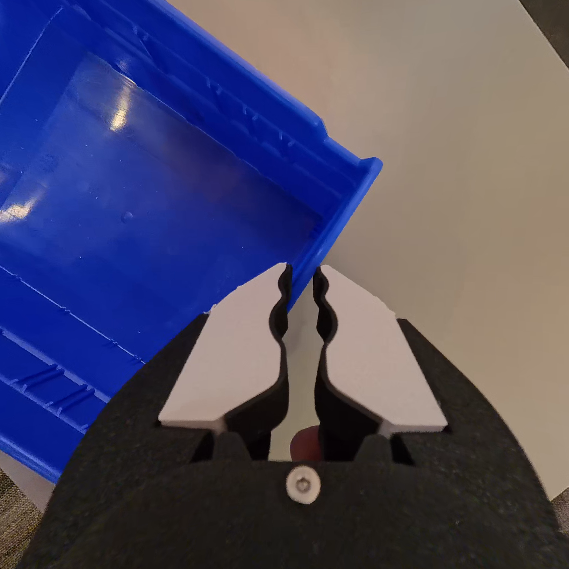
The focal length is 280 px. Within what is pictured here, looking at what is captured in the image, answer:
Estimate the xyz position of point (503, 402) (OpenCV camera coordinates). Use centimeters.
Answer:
(18.4, 9.9, 22.2)

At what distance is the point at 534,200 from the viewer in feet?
0.71

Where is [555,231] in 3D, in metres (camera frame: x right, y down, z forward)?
(0.220, -0.042, 0.215)

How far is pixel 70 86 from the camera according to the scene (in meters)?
0.23

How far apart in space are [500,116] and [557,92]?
0.05 meters

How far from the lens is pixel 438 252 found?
8.77 inches

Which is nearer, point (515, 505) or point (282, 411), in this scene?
point (515, 505)

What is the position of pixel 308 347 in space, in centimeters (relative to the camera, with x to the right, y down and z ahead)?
(2.1, 5.3, 23.2)

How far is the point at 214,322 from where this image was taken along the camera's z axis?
0.09 metres

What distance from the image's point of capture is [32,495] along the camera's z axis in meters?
0.25

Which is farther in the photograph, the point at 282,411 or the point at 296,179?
the point at 296,179

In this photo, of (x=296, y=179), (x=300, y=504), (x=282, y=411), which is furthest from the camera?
(x=296, y=179)

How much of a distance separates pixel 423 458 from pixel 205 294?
20.2 centimetres

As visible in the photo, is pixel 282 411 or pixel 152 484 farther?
pixel 282 411

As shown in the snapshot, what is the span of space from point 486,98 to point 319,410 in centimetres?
27.5

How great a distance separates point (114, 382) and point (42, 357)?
0.148 ft

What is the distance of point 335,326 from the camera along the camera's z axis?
8.8 centimetres

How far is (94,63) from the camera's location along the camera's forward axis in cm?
22.5

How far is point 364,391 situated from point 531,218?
0.808 feet

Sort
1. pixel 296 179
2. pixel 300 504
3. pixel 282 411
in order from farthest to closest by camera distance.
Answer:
pixel 296 179, pixel 282 411, pixel 300 504

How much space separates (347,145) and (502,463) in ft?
0.74

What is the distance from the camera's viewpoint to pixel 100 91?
8.91 inches

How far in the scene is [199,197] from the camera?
0.749 feet
